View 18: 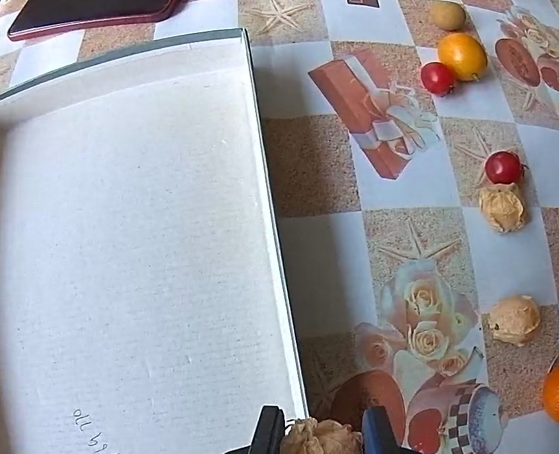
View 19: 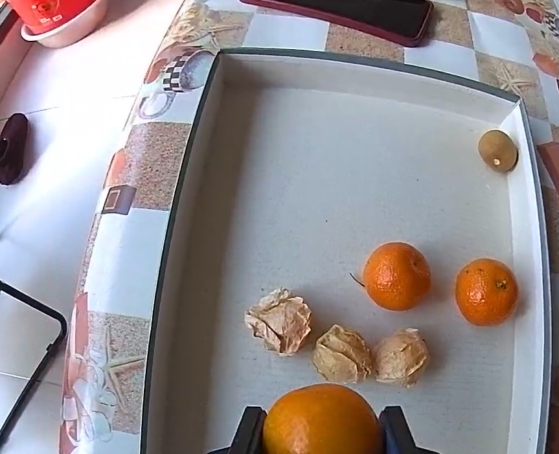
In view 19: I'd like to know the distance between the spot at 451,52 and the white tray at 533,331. approx. 226 millimetres
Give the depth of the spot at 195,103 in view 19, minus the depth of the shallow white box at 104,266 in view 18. 59 millimetres
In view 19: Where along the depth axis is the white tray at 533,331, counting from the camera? approx. 180 millimetres
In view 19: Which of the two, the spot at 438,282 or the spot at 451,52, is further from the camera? the spot at 451,52
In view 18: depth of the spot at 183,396 approx. 179 millimetres
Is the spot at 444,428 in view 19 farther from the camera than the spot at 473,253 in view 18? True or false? false
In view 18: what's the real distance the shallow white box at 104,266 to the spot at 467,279 approx. 198 millimetres
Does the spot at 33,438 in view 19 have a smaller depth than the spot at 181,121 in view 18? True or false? false
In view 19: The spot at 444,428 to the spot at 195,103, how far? approx. 252 millimetres
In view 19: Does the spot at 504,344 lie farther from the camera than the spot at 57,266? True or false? false
